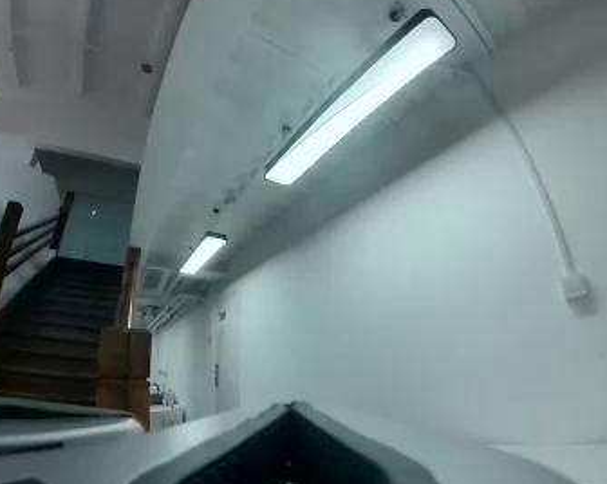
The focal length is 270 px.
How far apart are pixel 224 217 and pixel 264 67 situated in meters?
1.67

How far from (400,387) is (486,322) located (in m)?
0.57

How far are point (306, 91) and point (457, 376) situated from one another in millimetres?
1686

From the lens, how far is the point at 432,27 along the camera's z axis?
32.31 inches

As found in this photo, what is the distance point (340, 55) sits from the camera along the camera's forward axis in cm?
128.6

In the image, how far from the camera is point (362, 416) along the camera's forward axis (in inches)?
56.14

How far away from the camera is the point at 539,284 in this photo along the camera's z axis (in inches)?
35.09

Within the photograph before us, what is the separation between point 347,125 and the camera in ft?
4.19

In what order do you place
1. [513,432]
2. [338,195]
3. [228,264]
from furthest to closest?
[228,264], [338,195], [513,432]

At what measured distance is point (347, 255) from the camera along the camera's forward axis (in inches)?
72.69

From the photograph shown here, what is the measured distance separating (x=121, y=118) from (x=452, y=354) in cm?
626.7

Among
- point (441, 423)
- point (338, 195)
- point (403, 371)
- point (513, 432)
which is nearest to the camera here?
point (513, 432)

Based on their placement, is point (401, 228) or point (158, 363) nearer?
point (401, 228)

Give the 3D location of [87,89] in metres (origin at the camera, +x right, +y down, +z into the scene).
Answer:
(-4.071, -3.013, 4.038)

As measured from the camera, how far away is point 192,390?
4254 mm

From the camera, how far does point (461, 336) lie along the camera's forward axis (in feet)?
3.63

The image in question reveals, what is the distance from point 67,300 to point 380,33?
4.00 metres

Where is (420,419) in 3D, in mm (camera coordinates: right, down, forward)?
(591, 876, 1142)

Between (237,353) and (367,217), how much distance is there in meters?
2.24

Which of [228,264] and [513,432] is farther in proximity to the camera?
[228,264]

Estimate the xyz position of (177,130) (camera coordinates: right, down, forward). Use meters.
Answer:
(-0.679, -0.617, 1.364)

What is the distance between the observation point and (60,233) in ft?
12.54

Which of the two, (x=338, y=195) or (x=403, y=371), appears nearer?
(x=403, y=371)
